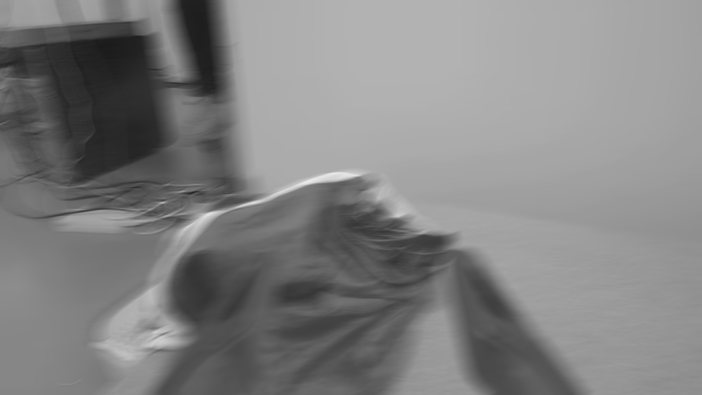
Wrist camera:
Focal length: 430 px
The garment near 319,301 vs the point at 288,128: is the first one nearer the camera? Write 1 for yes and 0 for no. 1
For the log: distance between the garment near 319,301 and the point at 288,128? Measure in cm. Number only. 66.8
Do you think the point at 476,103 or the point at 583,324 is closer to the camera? point at 583,324
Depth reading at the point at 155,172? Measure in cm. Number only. 168.2
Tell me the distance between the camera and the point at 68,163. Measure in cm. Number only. 147.6
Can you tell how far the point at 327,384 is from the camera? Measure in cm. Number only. 23.7
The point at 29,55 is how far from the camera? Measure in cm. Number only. 130.5
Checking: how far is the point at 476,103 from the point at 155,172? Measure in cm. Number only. 134.5
